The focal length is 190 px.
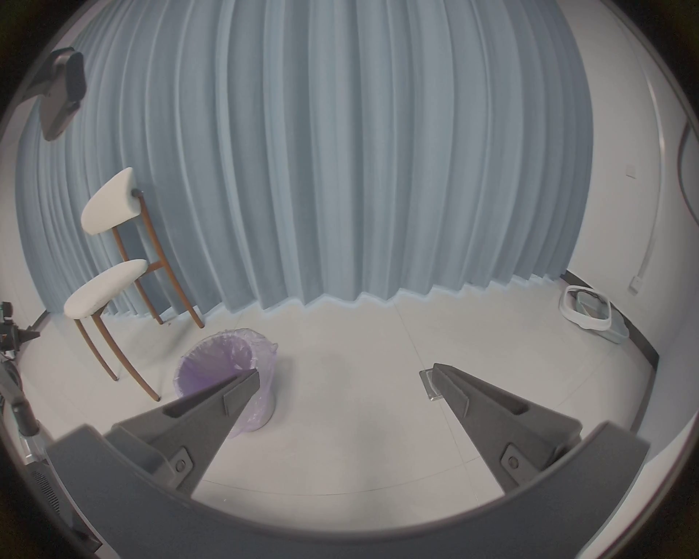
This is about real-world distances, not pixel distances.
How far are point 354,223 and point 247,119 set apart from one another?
0.583 meters

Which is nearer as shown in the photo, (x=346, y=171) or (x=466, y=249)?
(x=346, y=171)

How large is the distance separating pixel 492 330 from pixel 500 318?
11.3 cm

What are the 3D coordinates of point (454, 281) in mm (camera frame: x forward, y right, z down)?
(946, 580, 10)

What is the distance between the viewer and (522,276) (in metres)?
0.957

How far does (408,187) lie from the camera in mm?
710

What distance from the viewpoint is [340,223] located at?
0.735 m

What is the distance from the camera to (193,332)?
767 mm

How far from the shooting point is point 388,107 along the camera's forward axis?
1.697ft

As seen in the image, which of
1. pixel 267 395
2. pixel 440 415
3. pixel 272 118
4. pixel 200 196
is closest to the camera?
pixel 267 395

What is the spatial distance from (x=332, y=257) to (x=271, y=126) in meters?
0.600

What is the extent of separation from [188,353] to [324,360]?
0.454 m

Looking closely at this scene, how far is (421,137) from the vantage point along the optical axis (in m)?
0.591

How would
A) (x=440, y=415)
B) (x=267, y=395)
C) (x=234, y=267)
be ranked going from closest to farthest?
1. (x=267, y=395)
2. (x=440, y=415)
3. (x=234, y=267)

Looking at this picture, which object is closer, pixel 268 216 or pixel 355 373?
pixel 355 373

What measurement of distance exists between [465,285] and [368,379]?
82.9 cm

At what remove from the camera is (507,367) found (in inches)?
21.91

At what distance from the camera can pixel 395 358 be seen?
26.06 inches

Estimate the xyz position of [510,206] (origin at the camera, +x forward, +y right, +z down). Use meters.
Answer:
(0.708, 0.791, -0.356)

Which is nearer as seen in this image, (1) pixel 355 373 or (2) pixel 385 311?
(1) pixel 355 373

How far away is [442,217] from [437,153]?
0.266 m

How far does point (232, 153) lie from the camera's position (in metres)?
0.525

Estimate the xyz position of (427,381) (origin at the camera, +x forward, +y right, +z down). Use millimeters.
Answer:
(571, 272, 351)
